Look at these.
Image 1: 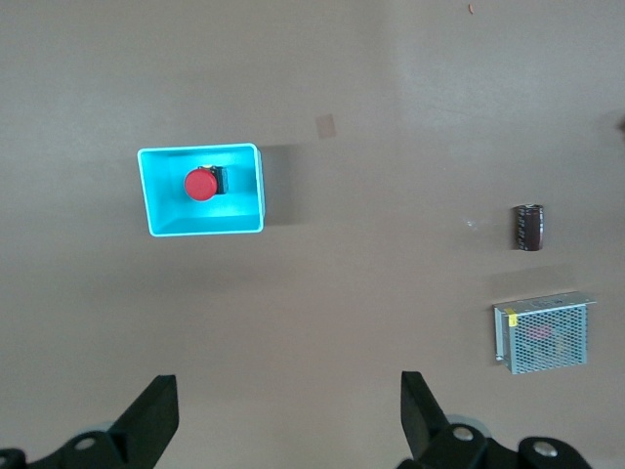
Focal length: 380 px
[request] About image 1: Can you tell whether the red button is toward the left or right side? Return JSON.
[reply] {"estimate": "left"}
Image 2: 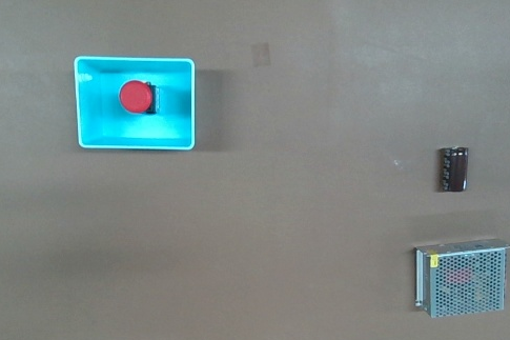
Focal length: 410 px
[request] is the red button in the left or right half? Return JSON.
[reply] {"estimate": "left"}
